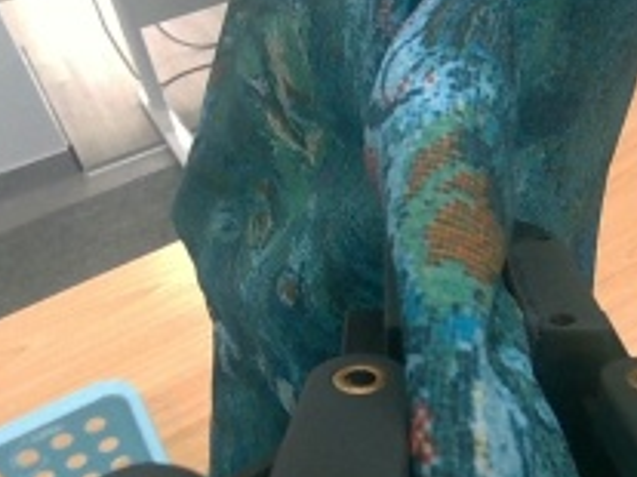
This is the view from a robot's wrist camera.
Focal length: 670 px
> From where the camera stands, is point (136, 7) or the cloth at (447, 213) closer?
The cloth at (447, 213), by the look of it.
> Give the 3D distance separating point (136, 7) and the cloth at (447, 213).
About 187.5 centimetres apart.
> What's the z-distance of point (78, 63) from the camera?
I'd say 237.1 centimetres.
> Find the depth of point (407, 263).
8.0 centimetres, roughly.
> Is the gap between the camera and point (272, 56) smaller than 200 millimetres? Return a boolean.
true
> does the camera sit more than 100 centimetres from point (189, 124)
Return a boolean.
true
